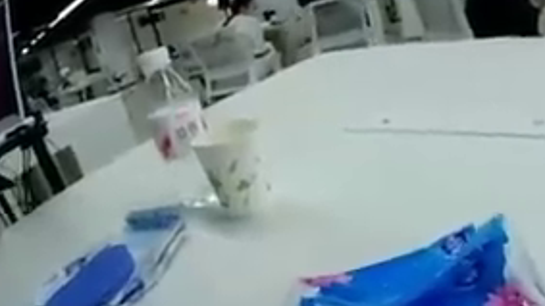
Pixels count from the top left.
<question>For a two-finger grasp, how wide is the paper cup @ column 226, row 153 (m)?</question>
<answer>0.050 m</answer>
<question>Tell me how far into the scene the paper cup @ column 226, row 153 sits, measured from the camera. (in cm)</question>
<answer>35.5 cm</answer>
